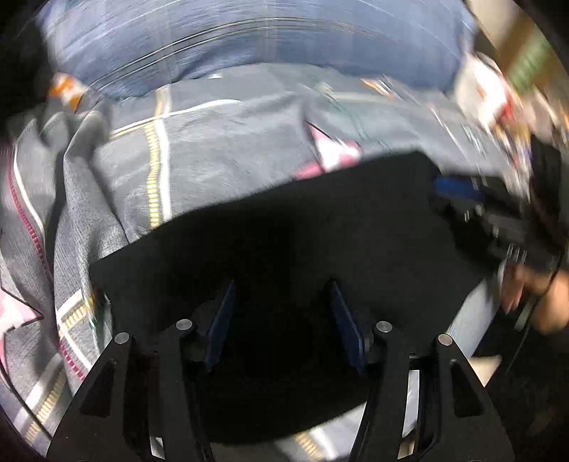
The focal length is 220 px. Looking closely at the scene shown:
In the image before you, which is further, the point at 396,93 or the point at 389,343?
the point at 396,93

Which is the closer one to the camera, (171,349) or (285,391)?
(171,349)

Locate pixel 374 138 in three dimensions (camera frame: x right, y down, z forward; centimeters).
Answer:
(9.5, -10.0, 19.7)

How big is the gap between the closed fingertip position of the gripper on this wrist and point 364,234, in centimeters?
6.7

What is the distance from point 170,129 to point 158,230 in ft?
0.354

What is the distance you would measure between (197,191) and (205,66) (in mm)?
232

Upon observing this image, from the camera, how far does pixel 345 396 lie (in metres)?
0.095

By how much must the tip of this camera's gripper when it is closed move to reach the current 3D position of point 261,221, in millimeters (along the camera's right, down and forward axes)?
(-13, -43, 3)

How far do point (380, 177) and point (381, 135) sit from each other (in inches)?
2.81

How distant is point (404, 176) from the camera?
0.177m

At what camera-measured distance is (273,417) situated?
0.281ft

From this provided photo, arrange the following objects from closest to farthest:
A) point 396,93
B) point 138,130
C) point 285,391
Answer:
1. point 285,391
2. point 138,130
3. point 396,93

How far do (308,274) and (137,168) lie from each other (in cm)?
15.4

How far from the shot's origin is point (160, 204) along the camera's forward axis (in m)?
0.132

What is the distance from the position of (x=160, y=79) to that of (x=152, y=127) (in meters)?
0.127

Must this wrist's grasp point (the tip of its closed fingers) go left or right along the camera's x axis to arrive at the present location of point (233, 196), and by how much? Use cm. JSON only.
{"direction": "left", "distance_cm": 3.2}

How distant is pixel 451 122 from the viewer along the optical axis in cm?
29.6

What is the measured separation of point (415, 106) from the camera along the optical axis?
280 mm

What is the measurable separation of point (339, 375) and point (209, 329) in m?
0.077

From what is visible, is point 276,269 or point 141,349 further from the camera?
point 276,269

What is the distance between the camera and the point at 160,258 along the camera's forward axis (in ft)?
0.367

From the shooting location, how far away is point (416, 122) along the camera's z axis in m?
0.244

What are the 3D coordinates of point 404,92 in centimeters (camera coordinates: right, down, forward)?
(23.7, -27.4, 31.0)

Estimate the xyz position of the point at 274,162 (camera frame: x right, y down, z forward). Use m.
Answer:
(-0.006, -0.054, 0.158)

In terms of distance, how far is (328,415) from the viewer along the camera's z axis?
0.088 metres

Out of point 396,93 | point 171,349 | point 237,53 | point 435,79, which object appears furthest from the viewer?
point 435,79

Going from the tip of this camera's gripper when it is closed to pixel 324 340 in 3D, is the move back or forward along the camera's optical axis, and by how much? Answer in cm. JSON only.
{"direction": "back", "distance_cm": 2.2}
